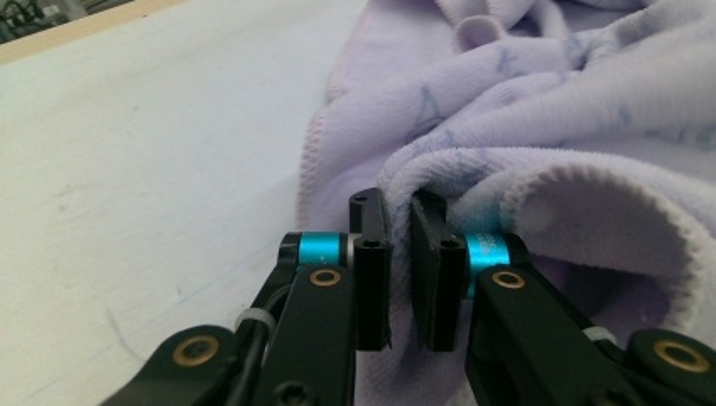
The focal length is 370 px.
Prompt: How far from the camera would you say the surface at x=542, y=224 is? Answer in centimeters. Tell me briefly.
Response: Relative to the camera, the surface at x=542, y=224 sits at a depth of 8.5 cm.

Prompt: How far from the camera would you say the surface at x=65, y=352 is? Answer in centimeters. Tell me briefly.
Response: Relative to the camera, the surface at x=65, y=352 sits at a depth of 12.1 cm.

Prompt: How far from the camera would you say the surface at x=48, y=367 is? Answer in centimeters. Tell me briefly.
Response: Relative to the camera, the surface at x=48, y=367 sits at a depth of 11.9 cm.

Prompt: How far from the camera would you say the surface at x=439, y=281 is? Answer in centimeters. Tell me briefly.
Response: Relative to the camera, the surface at x=439, y=281 sits at a depth of 7.7 cm.

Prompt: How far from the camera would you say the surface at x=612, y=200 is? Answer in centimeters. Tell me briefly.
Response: Relative to the camera, the surface at x=612, y=200 sits at a depth of 7.6 cm.

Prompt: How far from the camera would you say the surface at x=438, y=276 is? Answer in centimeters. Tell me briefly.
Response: Relative to the camera, the surface at x=438, y=276 sits at a depth of 7.7 cm.

